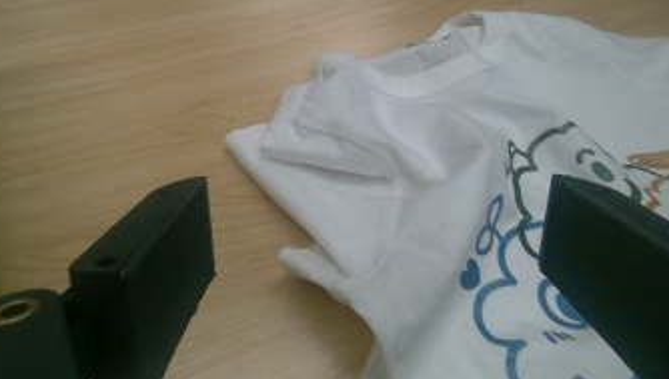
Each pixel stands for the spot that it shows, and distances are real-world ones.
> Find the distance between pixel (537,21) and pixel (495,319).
23.7 centimeters.
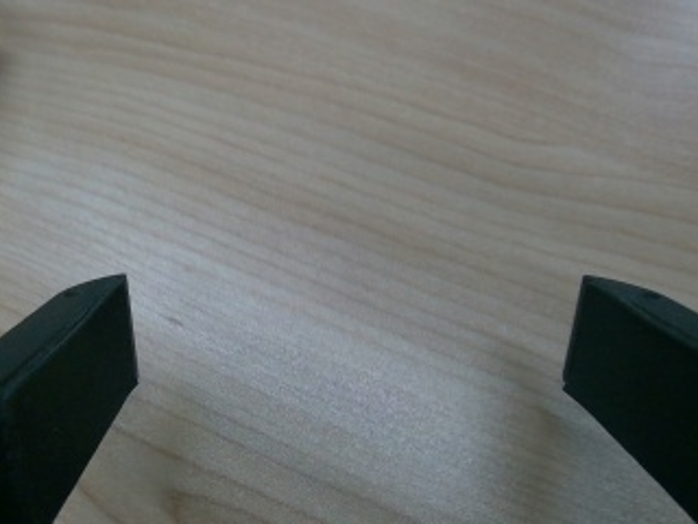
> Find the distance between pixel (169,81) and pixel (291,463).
12.7 centimeters.
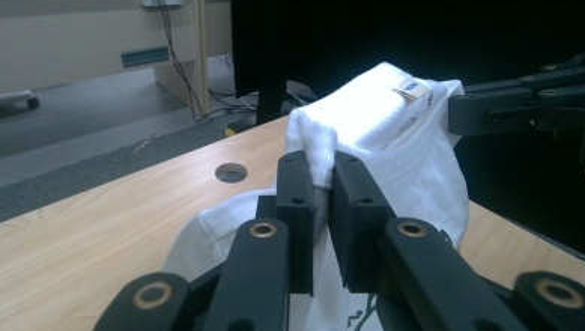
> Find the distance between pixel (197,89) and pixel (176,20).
35.3 centimeters.
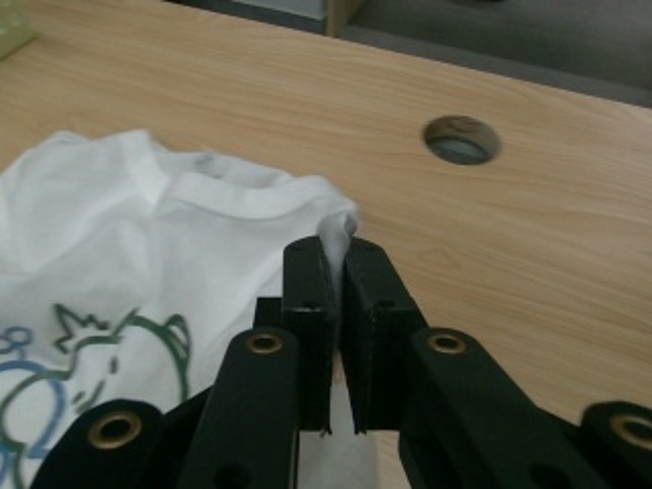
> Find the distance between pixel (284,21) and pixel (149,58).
127.8 centimeters.
